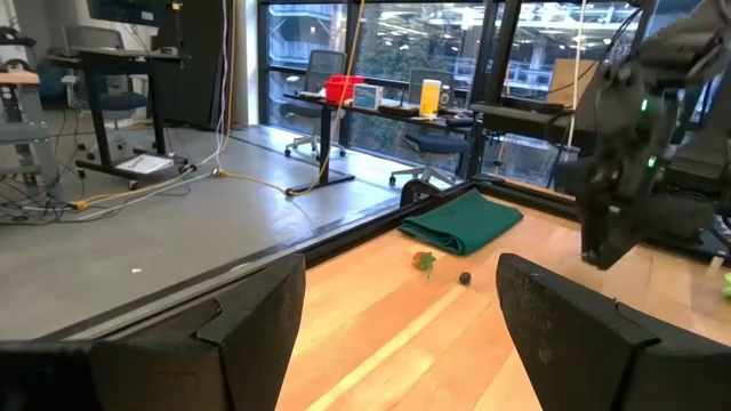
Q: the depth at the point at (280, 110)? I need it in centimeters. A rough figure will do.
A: 455 centimeters
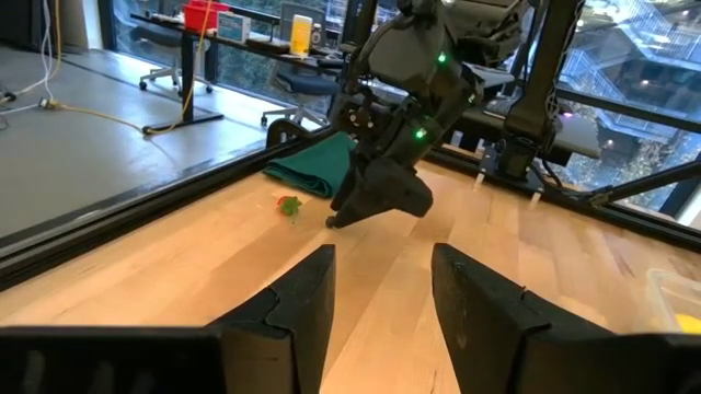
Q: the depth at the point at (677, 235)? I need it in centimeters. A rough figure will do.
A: 62 centimeters
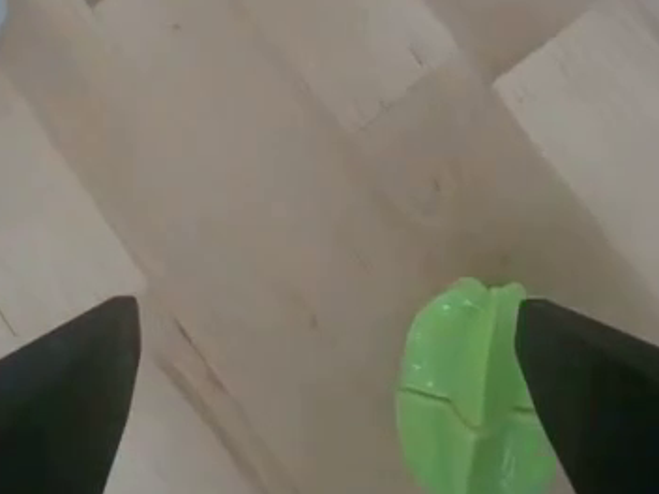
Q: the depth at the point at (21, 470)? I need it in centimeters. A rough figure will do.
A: 6 centimeters
